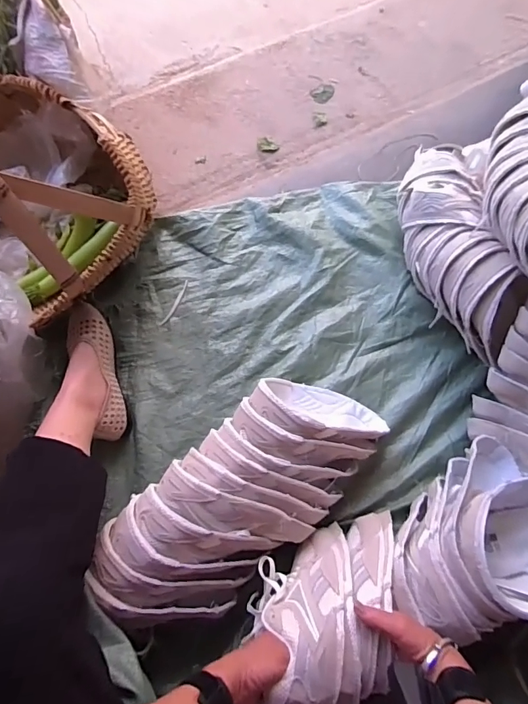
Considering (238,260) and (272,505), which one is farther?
(238,260)

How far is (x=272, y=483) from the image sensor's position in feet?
1.97

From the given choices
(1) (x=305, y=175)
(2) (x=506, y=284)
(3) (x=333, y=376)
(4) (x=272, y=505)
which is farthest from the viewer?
(1) (x=305, y=175)

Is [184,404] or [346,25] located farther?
[346,25]

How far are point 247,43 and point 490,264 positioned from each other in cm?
89.7

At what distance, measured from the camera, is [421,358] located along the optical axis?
810 millimetres

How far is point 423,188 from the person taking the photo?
79.5 cm

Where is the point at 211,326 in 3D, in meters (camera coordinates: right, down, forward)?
(-0.097, -0.047, 0.805)

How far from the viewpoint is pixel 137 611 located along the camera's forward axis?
0.54 metres

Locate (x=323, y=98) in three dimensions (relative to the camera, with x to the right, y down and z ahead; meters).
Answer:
(0.143, -0.611, 1.038)

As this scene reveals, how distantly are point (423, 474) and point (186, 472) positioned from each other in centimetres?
40.7

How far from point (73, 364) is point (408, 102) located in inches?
38.10

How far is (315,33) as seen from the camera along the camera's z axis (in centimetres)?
113.3

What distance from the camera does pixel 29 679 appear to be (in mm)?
357

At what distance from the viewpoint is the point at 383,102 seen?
1.04 metres

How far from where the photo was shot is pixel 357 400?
77.7 centimetres

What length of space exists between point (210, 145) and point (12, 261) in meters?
0.49

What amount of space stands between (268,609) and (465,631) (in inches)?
9.72

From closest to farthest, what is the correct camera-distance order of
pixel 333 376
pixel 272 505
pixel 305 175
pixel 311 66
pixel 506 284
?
pixel 272 505 → pixel 506 284 → pixel 333 376 → pixel 305 175 → pixel 311 66

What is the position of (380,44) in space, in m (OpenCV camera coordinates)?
(0.296, -0.782, 1.096)

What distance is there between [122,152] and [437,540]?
0.77 metres

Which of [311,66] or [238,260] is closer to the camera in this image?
[238,260]

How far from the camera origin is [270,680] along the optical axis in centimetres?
46.6
